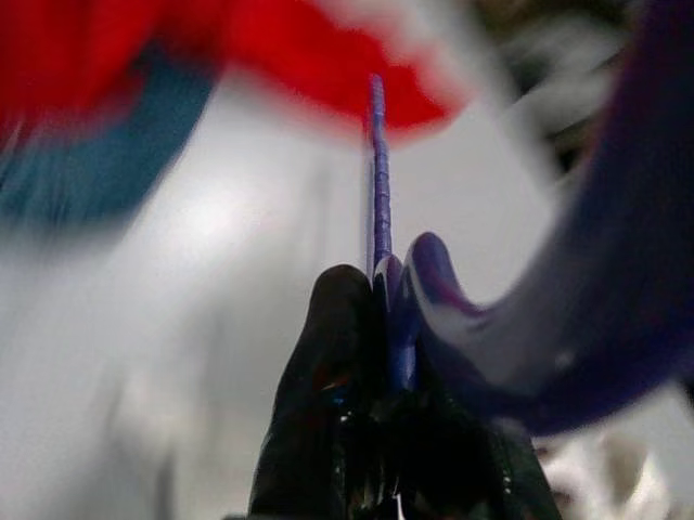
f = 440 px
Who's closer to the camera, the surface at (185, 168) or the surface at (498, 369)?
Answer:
The surface at (498, 369)
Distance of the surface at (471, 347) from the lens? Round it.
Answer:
7 centimetres
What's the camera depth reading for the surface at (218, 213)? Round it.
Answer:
28 centimetres
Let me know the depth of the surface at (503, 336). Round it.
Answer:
7 centimetres
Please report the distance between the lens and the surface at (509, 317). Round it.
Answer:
7 centimetres
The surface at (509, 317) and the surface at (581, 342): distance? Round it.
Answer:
1 centimetre
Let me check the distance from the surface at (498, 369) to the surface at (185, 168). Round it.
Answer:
26 centimetres
